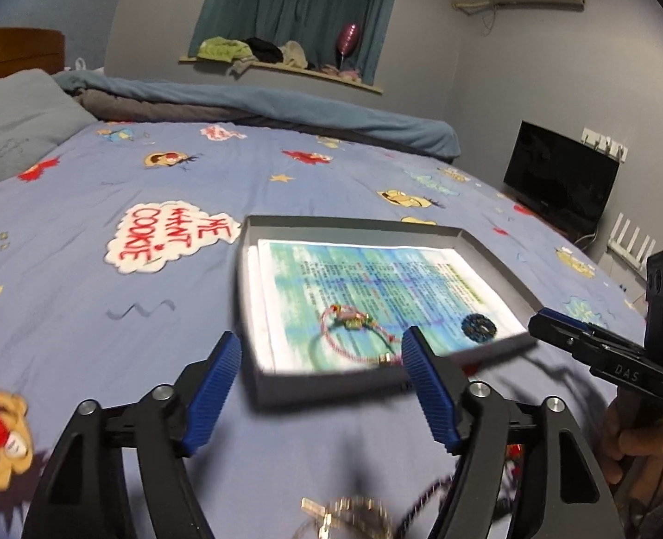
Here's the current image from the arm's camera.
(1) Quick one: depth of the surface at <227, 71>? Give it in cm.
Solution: About 162 centimetres.
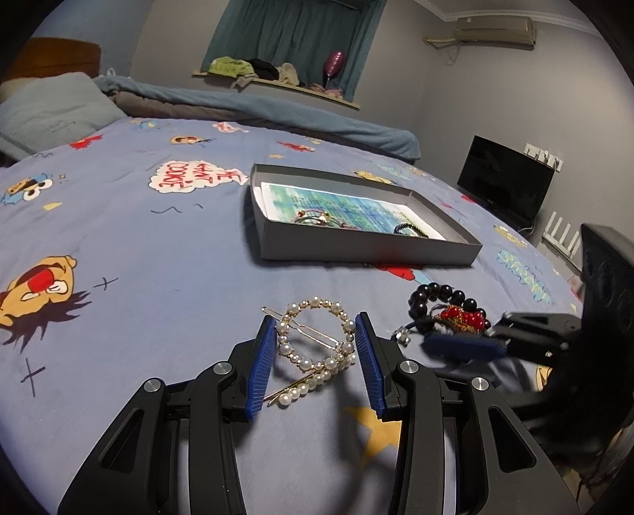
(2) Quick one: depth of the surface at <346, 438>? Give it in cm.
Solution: About 9 centimetres.
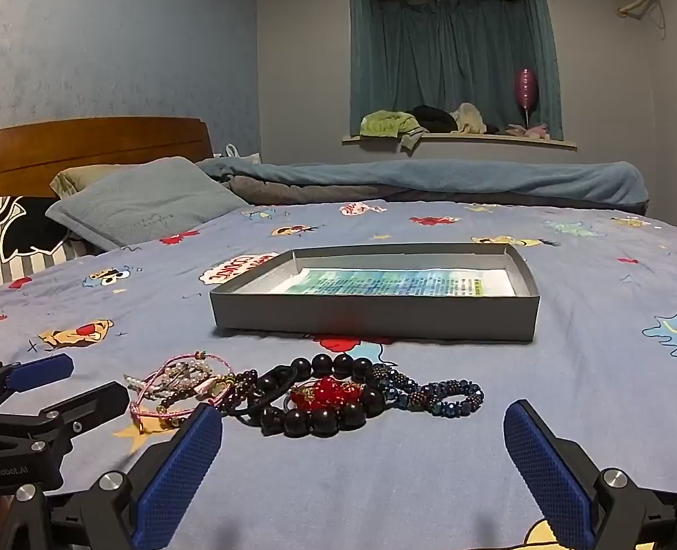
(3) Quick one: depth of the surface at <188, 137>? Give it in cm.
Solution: About 170 centimetres.
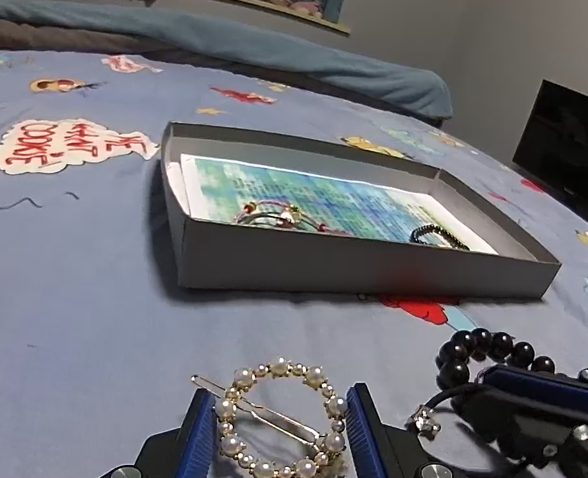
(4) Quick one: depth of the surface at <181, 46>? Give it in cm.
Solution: About 101 centimetres.
